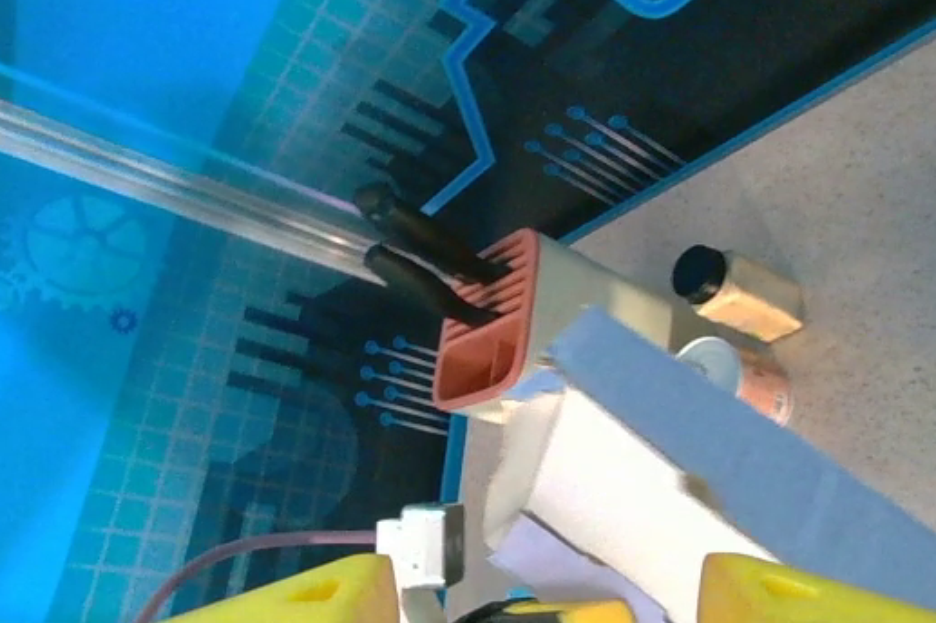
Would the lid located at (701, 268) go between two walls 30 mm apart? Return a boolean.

False

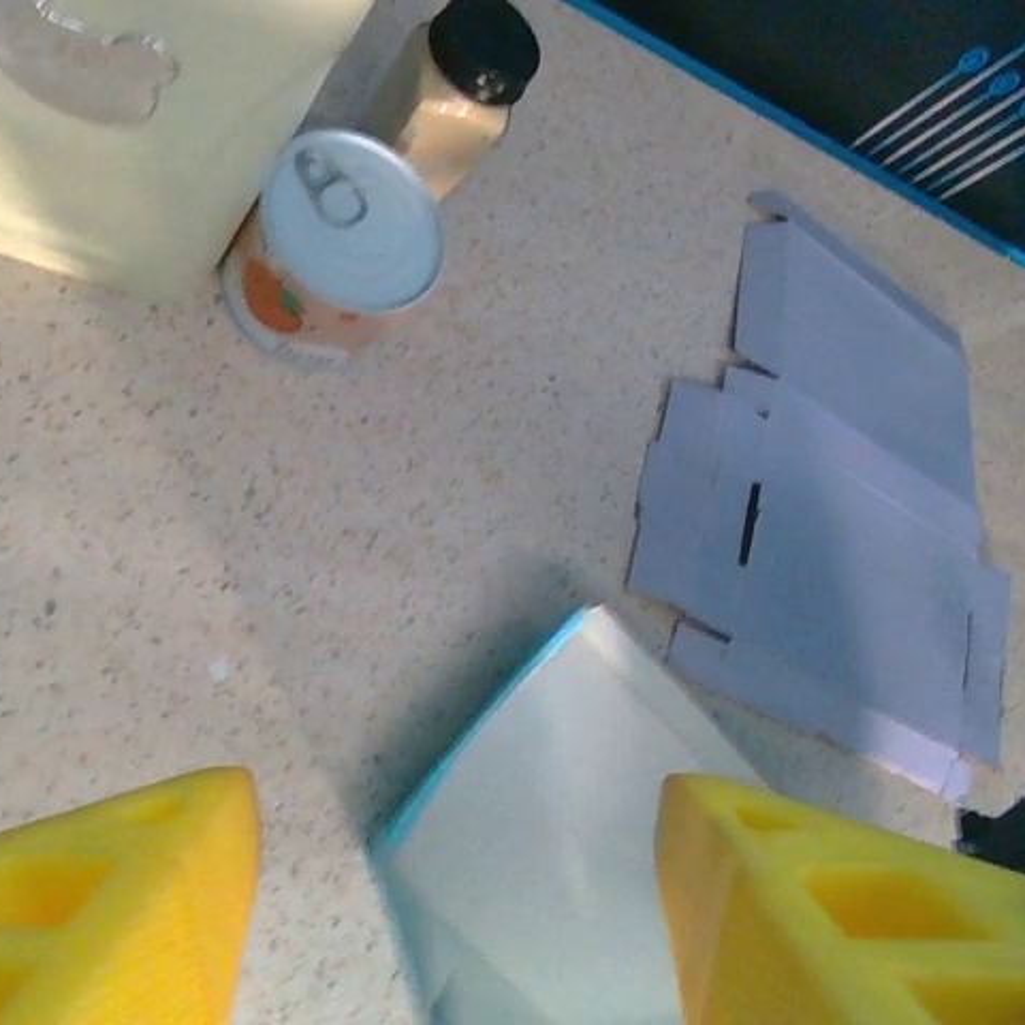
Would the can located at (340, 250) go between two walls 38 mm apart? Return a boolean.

False

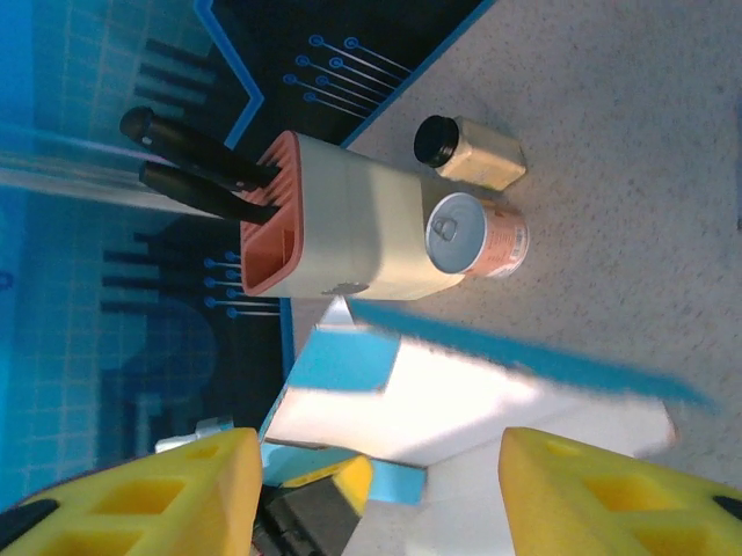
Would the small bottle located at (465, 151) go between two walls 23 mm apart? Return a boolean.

False

